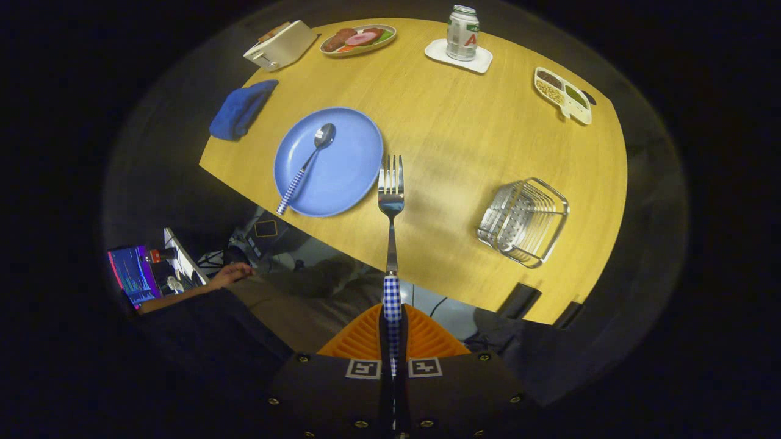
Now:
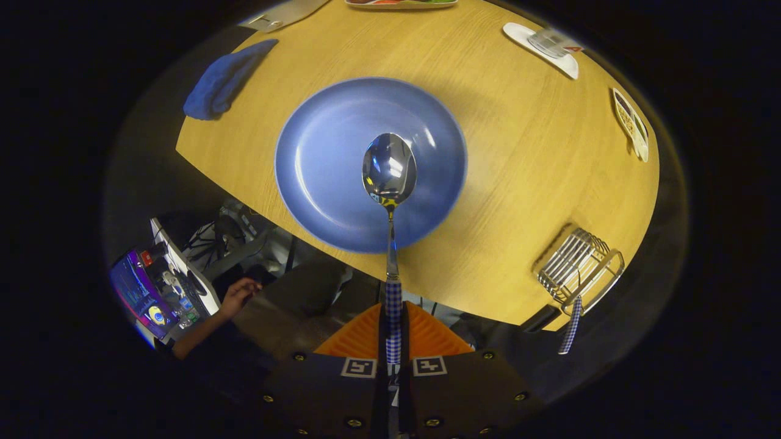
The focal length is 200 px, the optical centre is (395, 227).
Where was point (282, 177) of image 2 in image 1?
[278, 177]
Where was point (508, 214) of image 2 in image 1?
[431, 184]
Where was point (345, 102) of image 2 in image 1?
[316, 128]
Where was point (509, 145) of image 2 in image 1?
[422, 136]
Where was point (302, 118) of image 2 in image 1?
[292, 138]
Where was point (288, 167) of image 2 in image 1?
[282, 169]
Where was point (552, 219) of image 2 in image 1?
[476, 183]
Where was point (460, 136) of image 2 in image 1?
[378, 134]
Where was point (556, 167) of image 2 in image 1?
[467, 143]
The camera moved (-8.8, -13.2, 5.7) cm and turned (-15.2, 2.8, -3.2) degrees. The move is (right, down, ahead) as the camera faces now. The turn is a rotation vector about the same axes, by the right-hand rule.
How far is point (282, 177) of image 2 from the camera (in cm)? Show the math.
In image 1: (278, 177)
Lens distortion: too large to triangulate
Depth ≈ 19.8 cm
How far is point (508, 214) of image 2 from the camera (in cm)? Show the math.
In image 1: (431, 184)
Lens distortion: too large to triangulate
Depth ≈ 21.2 cm
